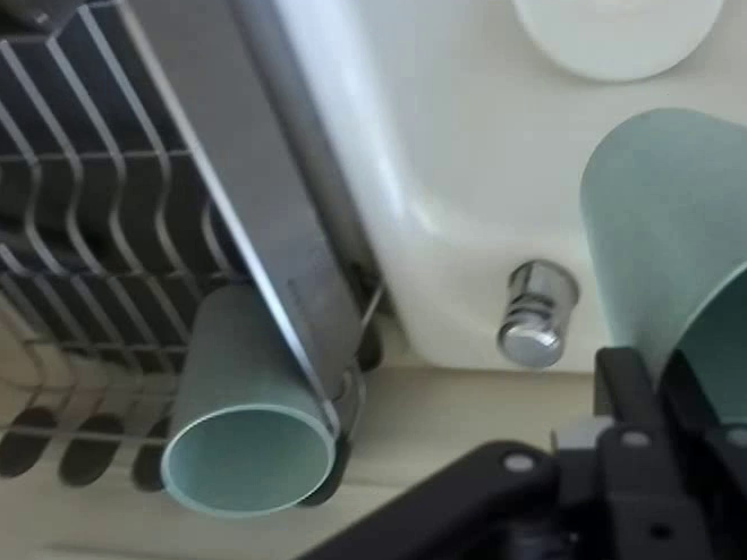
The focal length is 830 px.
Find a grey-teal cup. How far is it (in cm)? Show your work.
Position in the image: (247, 460)
Endpoints: (178, 389), (326, 423)
Apparent size = sqrt((326 - 178)^2 + (423 - 389)^2) = 152 px
True size ≈ 8.5 cm
Distance from the camera = focal length * true size / apparent size = 830 * 8.5 / 152 = 46.4 cm
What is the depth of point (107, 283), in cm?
56.3
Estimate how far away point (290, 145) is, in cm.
48.0
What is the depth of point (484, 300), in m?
0.592
